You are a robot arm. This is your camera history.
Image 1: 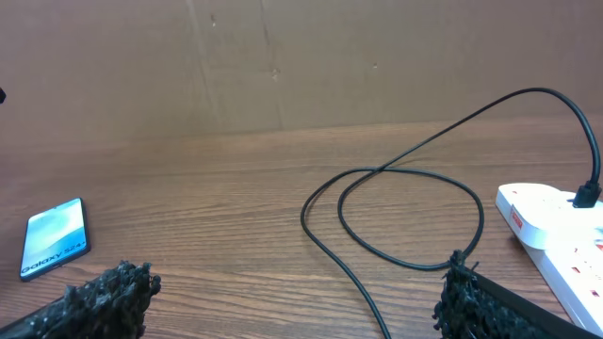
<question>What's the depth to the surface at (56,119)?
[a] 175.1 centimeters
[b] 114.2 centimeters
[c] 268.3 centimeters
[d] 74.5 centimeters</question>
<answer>d</answer>
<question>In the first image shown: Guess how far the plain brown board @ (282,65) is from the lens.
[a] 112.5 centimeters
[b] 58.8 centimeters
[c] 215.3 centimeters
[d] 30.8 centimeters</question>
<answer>b</answer>
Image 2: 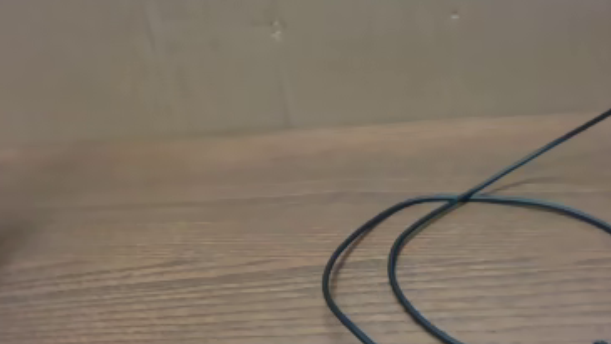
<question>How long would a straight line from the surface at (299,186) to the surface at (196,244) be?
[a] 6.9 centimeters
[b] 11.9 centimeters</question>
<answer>b</answer>
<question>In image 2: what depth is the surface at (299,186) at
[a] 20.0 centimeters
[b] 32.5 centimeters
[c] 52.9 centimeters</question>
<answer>c</answer>
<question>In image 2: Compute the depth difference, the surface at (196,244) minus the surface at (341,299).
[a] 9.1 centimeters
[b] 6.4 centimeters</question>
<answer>a</answer>
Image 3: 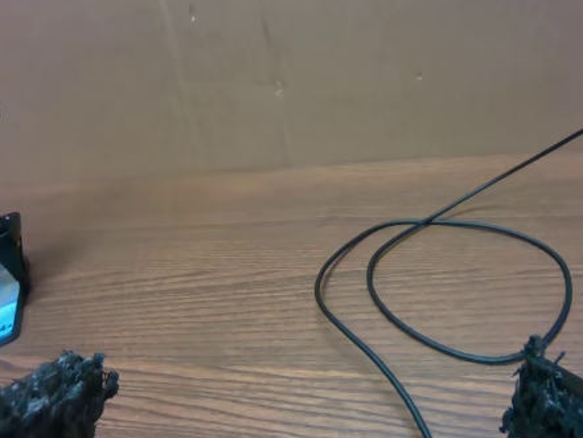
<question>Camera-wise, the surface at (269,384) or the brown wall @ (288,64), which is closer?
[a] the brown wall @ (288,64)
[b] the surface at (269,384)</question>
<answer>b</answer>
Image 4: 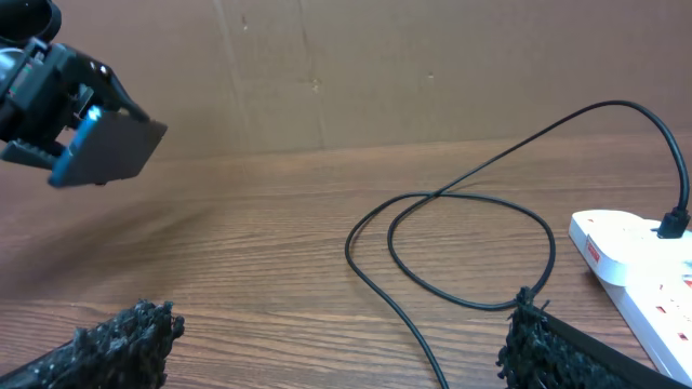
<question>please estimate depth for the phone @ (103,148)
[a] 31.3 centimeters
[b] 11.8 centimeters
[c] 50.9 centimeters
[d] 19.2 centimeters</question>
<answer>a</answer>
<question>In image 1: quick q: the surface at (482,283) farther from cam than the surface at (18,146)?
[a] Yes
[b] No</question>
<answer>b</answer>
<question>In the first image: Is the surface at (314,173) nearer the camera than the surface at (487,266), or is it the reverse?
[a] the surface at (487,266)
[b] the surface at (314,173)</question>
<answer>a</answer>
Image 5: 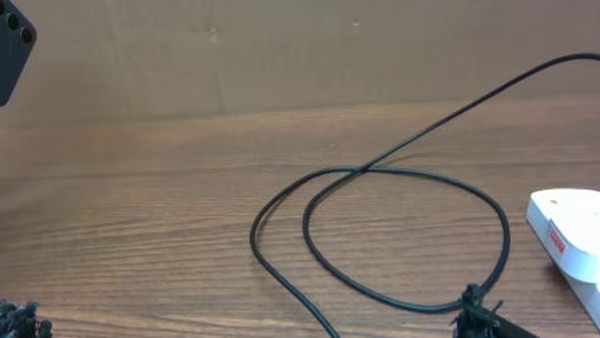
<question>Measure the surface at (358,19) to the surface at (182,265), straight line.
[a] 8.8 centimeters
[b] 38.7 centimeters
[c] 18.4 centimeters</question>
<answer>b</answer>
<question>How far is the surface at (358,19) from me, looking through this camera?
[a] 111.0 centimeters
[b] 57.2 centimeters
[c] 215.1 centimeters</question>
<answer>b</answer>
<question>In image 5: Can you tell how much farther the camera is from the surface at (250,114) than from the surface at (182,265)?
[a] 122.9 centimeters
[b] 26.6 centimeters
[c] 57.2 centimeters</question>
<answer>b</answer>
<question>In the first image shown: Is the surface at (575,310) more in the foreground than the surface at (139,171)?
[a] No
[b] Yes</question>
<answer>b</answer>
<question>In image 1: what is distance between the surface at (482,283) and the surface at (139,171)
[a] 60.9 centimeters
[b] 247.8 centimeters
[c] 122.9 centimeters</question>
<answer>a</answer>
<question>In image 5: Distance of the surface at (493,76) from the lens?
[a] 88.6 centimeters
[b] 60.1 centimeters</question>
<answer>b</answer>
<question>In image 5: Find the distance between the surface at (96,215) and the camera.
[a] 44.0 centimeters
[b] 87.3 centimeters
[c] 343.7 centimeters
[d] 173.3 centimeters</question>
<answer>a</answer>
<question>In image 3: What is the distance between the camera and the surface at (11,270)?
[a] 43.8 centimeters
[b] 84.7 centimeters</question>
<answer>a</answer>
